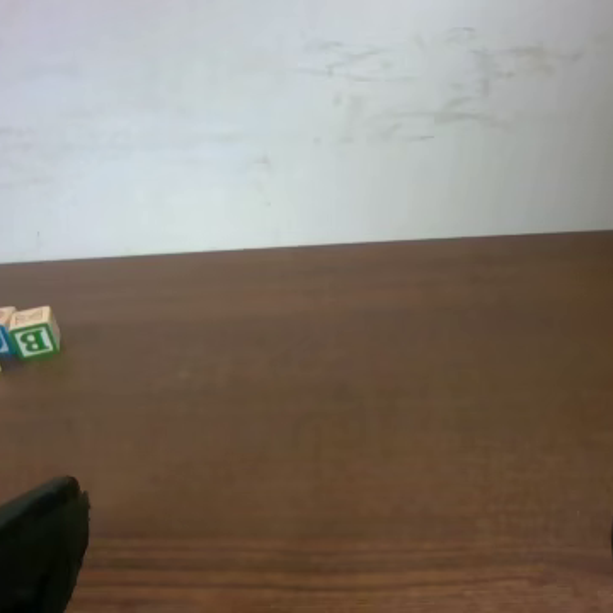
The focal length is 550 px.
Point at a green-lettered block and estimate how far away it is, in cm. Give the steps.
Position in the image: (33, 331)
Edges: (29, 311), (39, 357)
Size in the image = √((39 - 29)² + (357 - 311)²) = 47 px
Actual size ≈ 4.0 cm
Distance = focal length · actual size / size in the image = 550 · 4.0 / 47 = 46.8 cm
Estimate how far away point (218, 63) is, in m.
0.54
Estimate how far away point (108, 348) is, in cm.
46.4
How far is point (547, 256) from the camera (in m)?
0.57
